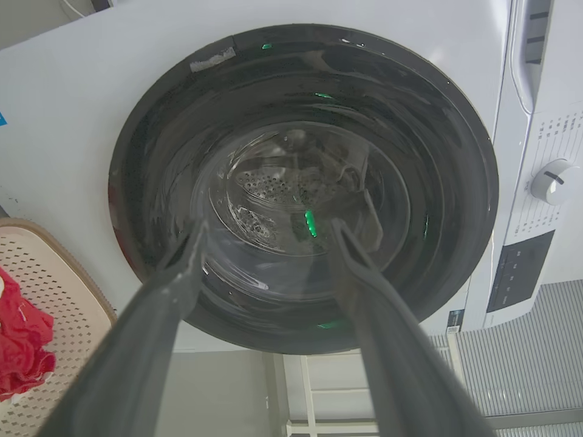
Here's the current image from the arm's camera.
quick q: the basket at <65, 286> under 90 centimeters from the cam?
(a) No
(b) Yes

b

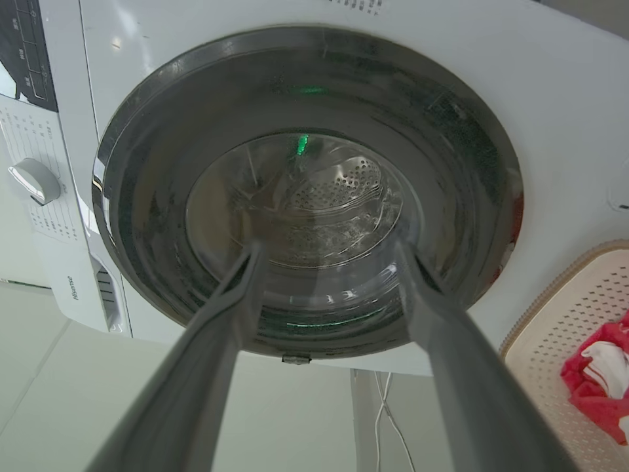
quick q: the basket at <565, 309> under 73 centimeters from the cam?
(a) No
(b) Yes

b

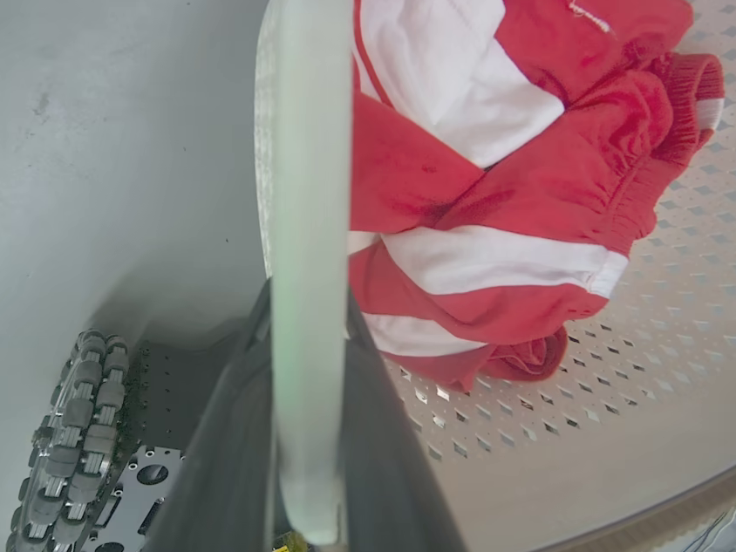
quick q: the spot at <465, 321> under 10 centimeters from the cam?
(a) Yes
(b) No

b

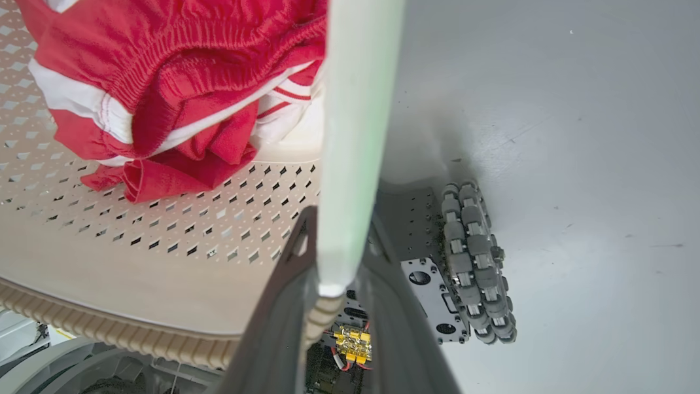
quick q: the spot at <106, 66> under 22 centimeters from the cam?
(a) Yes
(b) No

a

